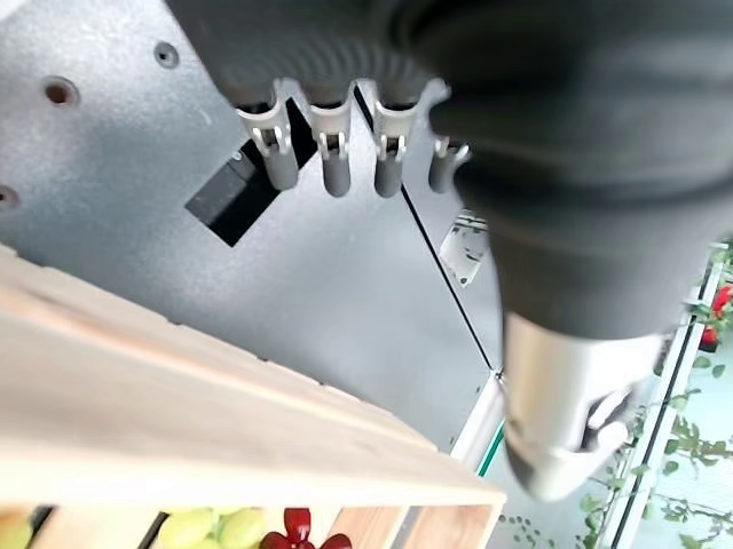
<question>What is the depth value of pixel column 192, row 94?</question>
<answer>168 mm</answer>
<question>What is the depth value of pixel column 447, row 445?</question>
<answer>493 mm</answer>
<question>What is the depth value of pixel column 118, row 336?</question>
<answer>113 mm</answer>
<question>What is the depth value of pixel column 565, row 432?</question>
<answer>82 mm</answer>
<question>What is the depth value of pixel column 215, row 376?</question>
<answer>132 mm</answer>
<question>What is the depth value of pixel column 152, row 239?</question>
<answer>170 mm</answer>
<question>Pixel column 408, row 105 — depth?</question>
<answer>131 mm</answer>
